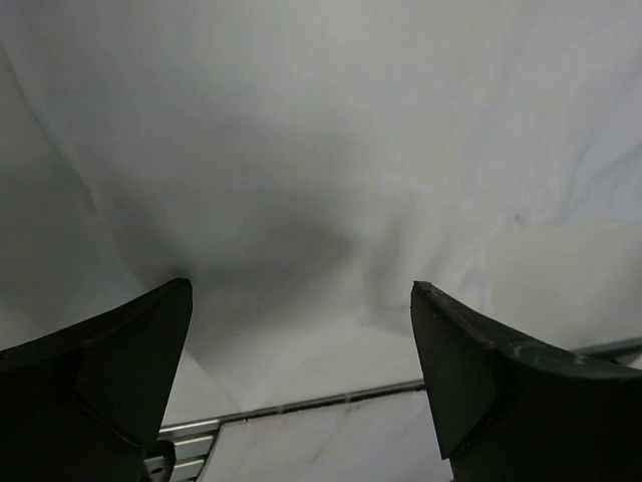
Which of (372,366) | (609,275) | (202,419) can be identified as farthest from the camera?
(609,275)

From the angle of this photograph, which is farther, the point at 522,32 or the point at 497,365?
the point at 522,32

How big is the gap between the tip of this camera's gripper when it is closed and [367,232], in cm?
4.6

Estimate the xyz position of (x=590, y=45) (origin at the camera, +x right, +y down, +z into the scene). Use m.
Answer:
(0.111, -0.080, 0.157)

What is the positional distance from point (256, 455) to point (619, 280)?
0.343m

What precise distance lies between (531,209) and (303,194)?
0.465 ft

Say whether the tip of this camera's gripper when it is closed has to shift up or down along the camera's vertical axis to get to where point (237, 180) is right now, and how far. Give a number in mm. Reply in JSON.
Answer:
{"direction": "up", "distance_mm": 39}

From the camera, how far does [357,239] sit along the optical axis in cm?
17.7

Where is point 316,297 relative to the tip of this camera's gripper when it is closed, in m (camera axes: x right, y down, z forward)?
(0.007, 0.009, 0.043)

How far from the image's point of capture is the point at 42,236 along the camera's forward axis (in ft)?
0.393

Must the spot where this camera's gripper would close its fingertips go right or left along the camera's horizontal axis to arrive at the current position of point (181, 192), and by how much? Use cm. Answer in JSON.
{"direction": "left", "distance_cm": 3.8}

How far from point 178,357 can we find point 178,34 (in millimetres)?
101

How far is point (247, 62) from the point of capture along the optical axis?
111 millimetres

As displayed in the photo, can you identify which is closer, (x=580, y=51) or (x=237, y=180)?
(x=237, y=180)

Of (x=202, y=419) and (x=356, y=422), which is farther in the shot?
(x=356, y=422)

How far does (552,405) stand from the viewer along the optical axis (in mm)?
60

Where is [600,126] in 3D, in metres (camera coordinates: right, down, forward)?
(0.142, -0.059, 0.193)

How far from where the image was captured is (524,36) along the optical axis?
0.141 metres

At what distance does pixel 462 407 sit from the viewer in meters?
0.097

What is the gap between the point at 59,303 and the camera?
0.138 meters

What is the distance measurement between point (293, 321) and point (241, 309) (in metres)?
0.032

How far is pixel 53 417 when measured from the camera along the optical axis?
0.072 m

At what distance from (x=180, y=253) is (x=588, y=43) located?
17.9 cm

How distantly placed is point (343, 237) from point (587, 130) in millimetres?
134

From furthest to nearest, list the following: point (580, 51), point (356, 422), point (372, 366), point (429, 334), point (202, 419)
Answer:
point (356, 422), point (372, 366), point (202, 419), point (580, 51), point (429, 334)

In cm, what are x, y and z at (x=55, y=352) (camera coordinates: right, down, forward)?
(-5.2, 2.2, 7.8)

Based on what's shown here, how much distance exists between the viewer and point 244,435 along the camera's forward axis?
9.68 inches
